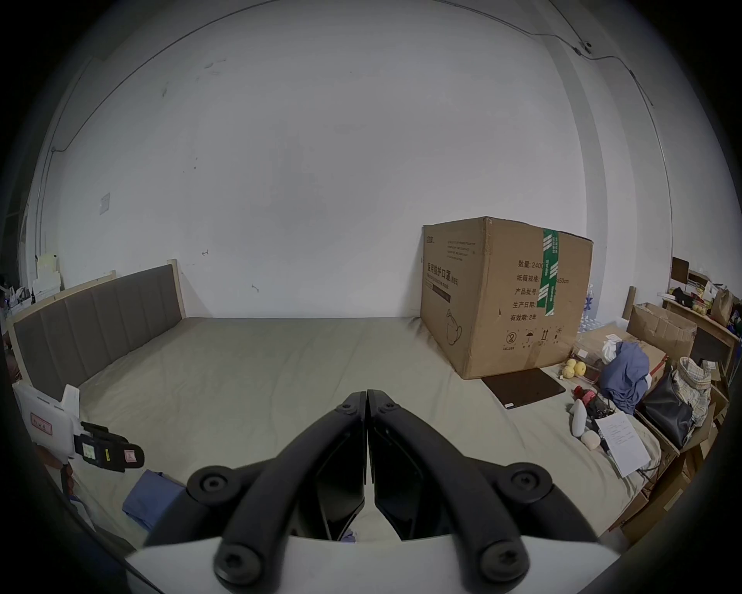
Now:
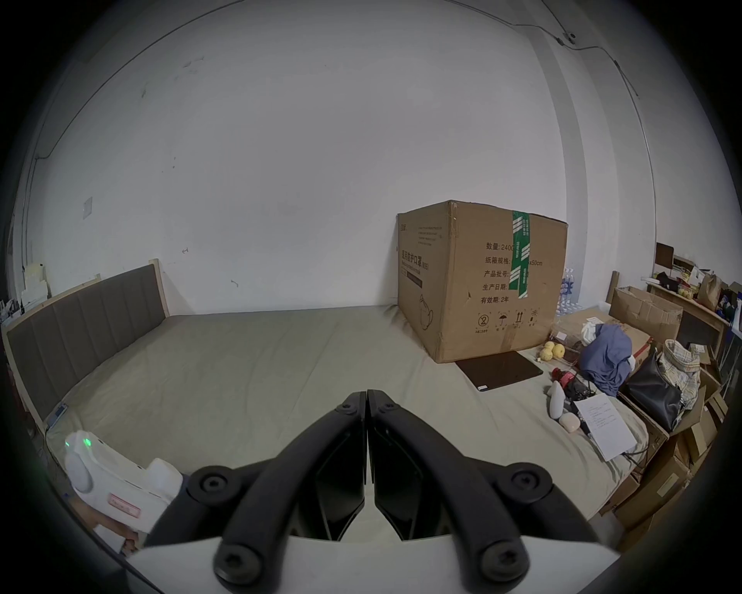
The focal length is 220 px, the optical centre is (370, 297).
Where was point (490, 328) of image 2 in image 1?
[517, 345]
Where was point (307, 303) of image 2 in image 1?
[329, 312]
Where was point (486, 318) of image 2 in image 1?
[514, 335]
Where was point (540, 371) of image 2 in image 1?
[563, 389]
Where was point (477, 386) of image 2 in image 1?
[504, 404]
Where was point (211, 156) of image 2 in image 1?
[236, 159]
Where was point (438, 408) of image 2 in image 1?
[467, 426]
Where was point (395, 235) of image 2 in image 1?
[421, 246]
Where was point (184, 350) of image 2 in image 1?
[201, 354]
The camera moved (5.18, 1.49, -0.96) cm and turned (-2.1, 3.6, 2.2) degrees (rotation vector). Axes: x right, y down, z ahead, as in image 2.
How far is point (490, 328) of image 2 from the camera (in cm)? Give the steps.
Match in image 1: (517, 345)
Lens distortion: too large to triangulate
Depth by eye ≈ 65.1 cm
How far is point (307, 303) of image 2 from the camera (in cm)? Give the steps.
Match in image 1: (329, 312)
Lens distortion: small
Corrected for the turn = (329, 312) rotated by (2.1, -3.6, -2.2) degrees = (315, 306)
Parallax in x = 315 - 307 = 8 px, too small to triangulate
Depth by eye ≈ 117.5 cm
